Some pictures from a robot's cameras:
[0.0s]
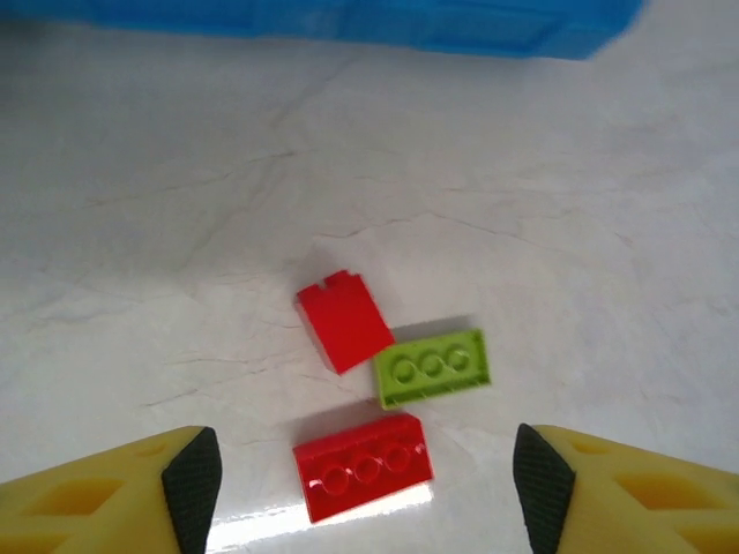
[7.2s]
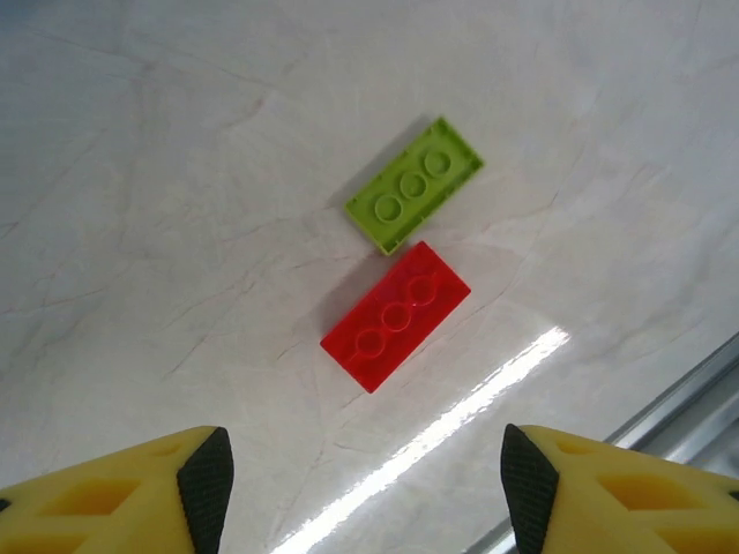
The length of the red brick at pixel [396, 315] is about 6.4 centimetres.
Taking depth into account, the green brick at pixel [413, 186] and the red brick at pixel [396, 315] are 6.2 centimetres apart.
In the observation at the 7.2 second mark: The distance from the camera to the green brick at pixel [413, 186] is 21.2 centimetres.
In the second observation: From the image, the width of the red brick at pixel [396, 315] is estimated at 3.2 centimetres.
